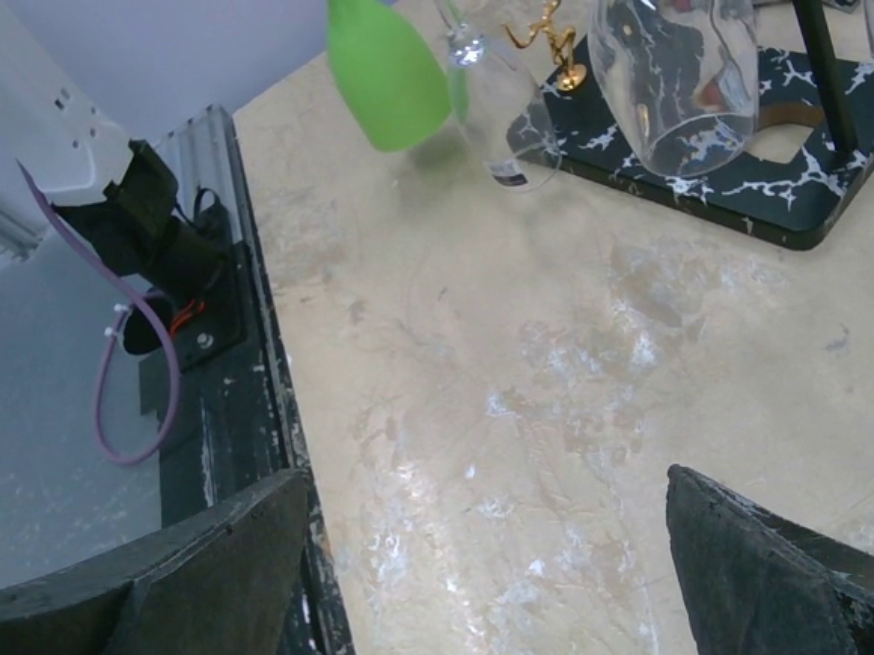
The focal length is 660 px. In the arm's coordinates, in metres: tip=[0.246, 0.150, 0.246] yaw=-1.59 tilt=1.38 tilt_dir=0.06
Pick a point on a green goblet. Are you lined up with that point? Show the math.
Green goblet: at (386, 73)
Spot straight below the gripper: (663, 640)
Offset right in the picture ≈ -0.129 m
Offset up in the picture ≈ 0.387 m
Picture right, in the arm's axes = (cos(yaw), sin(yaw)) = (cos(-1.59), sin(-1.59)) = (-0.019, -1.000)
Picture up, in the arm's axes = (-sin(yaw), cos(yaw)) = (1.000, -0.019)
Move = offset right × picture right + offset up × picture up = -0.129 × (-0.019, -1.000) + 0.387 × (1.000, -0.019) = (0.389, 0.122) m
Target = tip + move = (0.246, 0.150) + (0.389, 0.122) = (0.635, 0.272) m
Distance to move = √(0.389² + 0.122²) = 0.408 m
Lined up (within 0.02 m)? 0.408 ≥ 0.02, so no
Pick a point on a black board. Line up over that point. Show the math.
Black board: at (828, 173)
Spot straight below the gripper: (663, 640)
Offset right in the picture ≈ 0.140 m
Offset up in the picture ≈ 0.255 m
Picture right, in the arm's axes = (cos(yaw), sin(yaw)) = (cos(-1.59), sin(-1.59)) = (-0.019, -1.000)
Picture up, in the arm's axes = (-sin(yaw), cos(yaw)) = (1.000, -0.019)
Move = offset right × picture right + offset up × picture up = 0.140 × (-0.019, -1.000) + 0.255 × (1.000, -0.019) = (0.252, -0.145) m
Target = tip + move = (0.246, 0.150) + (0.252, -0.145) = (0.498, 0.005) m
Distance to move = √(0.252² + (-0.145)²) = 0.291 m
Lined up to begin with (within 0.02 m)? 0.291 ≥ 0.02, so no
